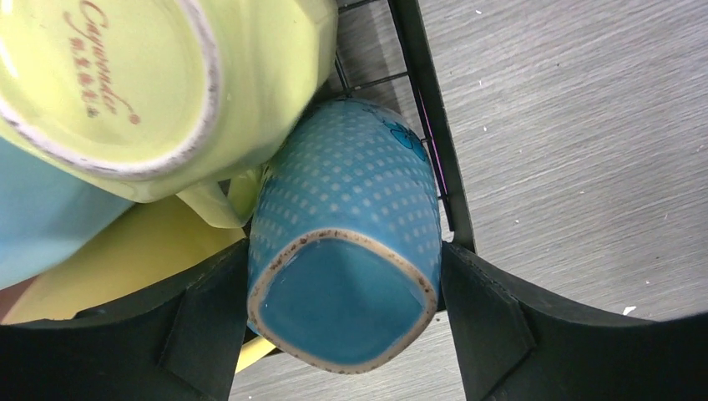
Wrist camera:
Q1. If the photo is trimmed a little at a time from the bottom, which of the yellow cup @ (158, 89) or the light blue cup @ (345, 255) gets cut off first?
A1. The light blue cup.

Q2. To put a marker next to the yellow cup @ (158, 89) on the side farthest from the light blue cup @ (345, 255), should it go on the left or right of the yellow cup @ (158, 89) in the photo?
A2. Left.

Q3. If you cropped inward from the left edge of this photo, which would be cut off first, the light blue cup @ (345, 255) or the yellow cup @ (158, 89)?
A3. The yellow cup.

